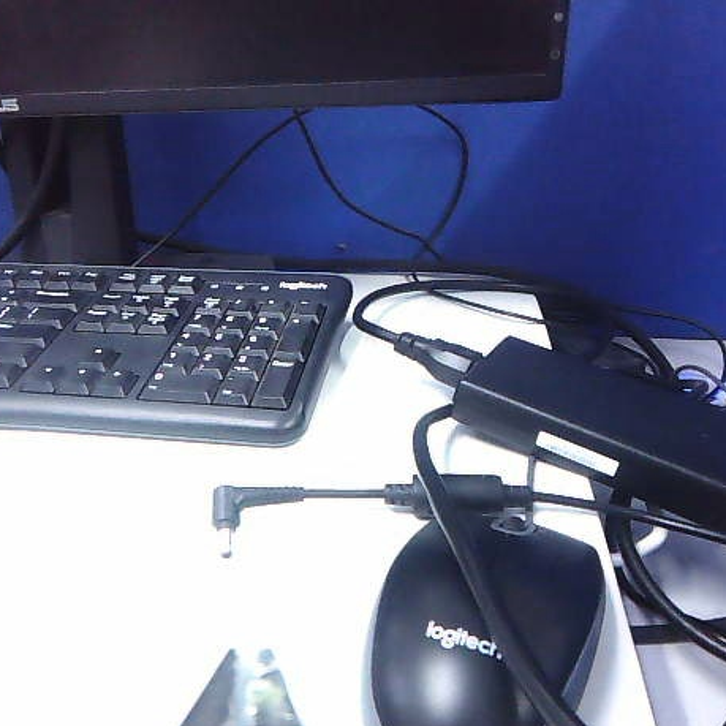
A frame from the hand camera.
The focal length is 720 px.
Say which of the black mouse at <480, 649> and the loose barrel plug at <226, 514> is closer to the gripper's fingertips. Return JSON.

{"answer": "black mouse"}

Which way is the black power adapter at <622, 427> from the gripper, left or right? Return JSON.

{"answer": "right"}

